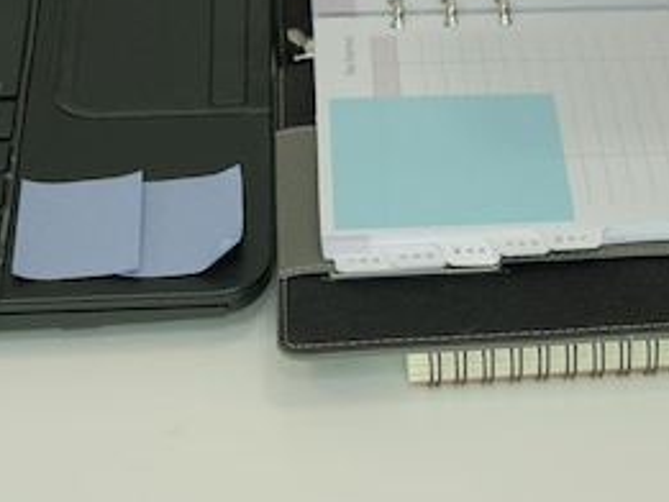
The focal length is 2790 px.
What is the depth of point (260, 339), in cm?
88.8
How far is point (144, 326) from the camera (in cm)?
88.9
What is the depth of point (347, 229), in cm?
87.5
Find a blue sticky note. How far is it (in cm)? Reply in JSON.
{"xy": [447, 162], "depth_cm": 90.3}
